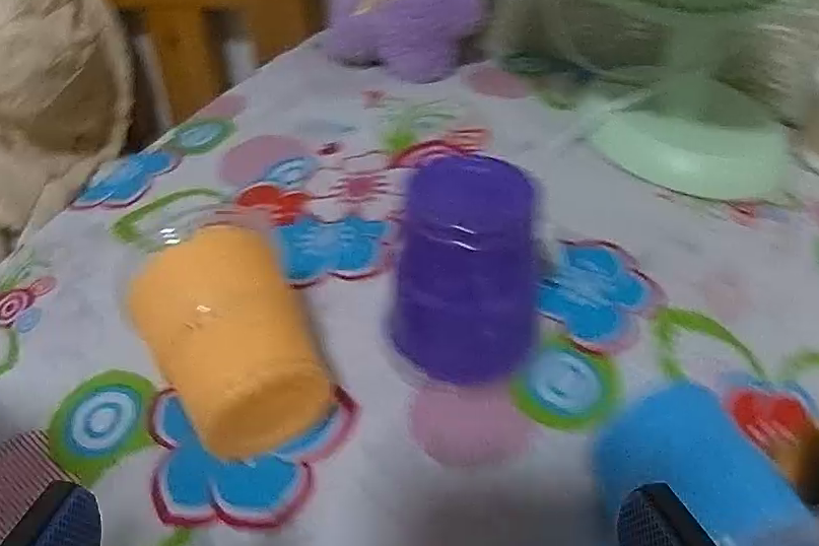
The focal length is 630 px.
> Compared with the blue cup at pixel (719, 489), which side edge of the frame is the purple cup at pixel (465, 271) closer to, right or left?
Left.
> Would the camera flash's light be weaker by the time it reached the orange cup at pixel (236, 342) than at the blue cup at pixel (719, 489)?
Yes.
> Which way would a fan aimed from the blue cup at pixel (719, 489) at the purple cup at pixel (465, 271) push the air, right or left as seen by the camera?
Left.
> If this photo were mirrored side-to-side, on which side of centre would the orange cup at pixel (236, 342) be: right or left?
Right.
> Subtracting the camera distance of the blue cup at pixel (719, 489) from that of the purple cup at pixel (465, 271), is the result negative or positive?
Positive.
